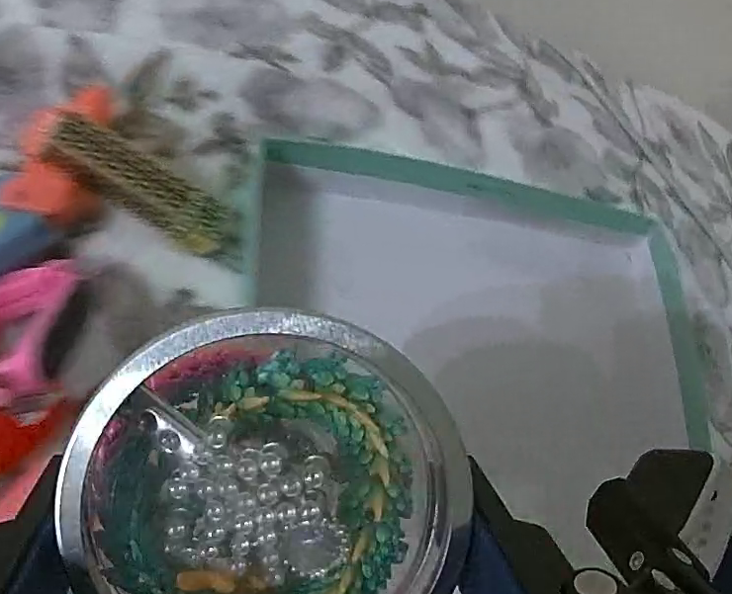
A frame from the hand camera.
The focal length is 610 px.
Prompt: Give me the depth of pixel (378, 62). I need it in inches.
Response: 13.0 in

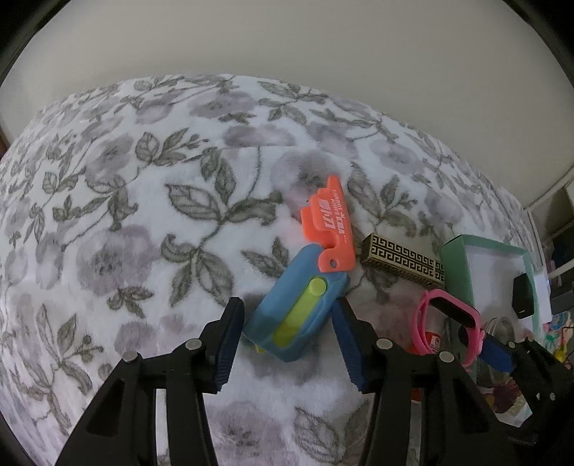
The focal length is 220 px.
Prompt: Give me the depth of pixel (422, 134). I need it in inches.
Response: 10.2 in

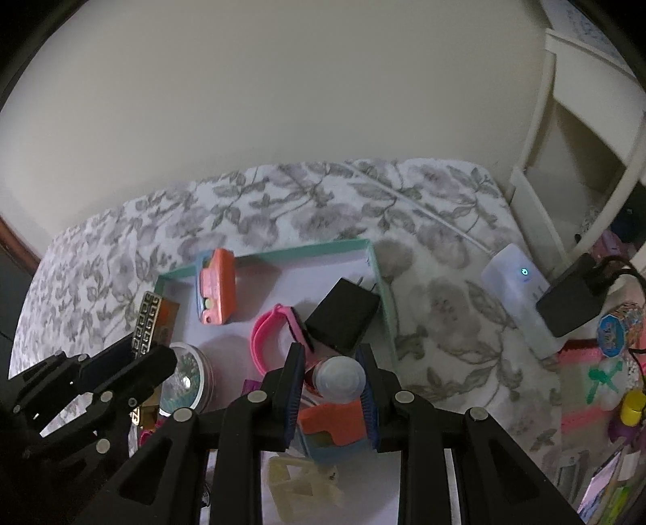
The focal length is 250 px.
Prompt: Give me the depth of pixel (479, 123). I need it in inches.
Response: 10.4 in

